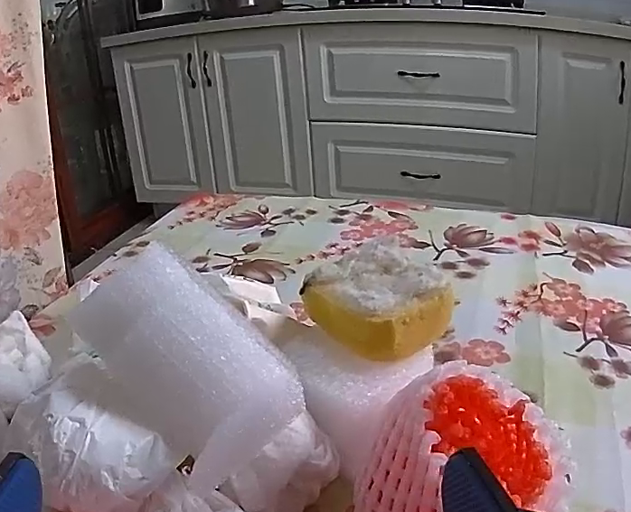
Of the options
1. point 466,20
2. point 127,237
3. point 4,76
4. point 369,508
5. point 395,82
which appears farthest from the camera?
point 127,237

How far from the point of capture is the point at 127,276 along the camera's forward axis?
208mm

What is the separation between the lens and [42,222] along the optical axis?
2.556 feet

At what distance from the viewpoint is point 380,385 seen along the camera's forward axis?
242mm

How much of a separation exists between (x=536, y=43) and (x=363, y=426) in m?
1.58

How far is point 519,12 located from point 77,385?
1.66 metres

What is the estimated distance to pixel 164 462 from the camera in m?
0.20

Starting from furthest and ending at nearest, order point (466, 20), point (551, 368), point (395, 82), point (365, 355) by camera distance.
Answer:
point (395, 82) > point (466, 20) > point (551, 368) > point (365, 355)

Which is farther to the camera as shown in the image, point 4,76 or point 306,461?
point 4,76

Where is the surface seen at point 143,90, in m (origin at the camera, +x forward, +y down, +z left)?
(1.973, -0.637, 0.631)

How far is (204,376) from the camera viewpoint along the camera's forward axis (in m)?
0.20

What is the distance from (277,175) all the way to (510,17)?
3.176 ft

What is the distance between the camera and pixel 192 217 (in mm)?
577

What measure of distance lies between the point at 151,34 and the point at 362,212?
1.64 metres

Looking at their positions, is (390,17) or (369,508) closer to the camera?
(369,508)

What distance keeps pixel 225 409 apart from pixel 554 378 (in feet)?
0.70

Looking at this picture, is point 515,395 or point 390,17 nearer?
point 515,395

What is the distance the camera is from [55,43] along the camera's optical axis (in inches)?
77.63

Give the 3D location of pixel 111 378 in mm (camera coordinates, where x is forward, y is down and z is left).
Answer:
(218, 51, 85)

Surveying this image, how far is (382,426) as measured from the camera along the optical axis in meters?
0.23

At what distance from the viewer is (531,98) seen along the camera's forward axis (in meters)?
1.57

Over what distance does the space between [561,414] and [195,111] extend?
1.86 metres

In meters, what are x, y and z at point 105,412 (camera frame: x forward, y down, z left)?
(0.205, 0.062, 0.083)
